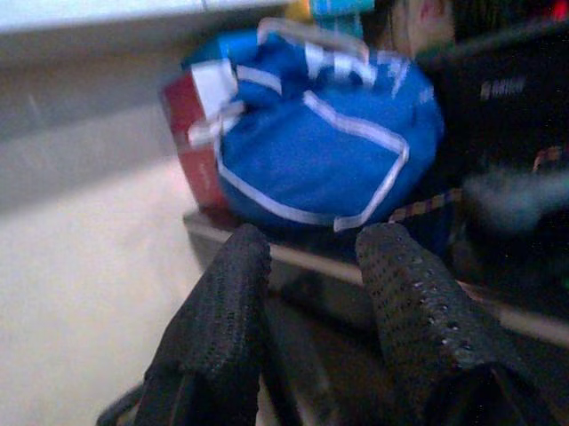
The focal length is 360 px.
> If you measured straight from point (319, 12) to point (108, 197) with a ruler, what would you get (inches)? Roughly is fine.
20
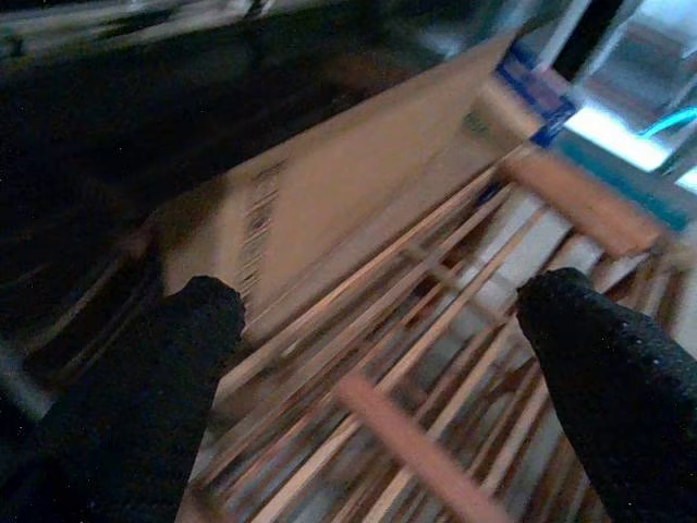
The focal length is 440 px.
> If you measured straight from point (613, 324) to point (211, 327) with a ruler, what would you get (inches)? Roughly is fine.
3
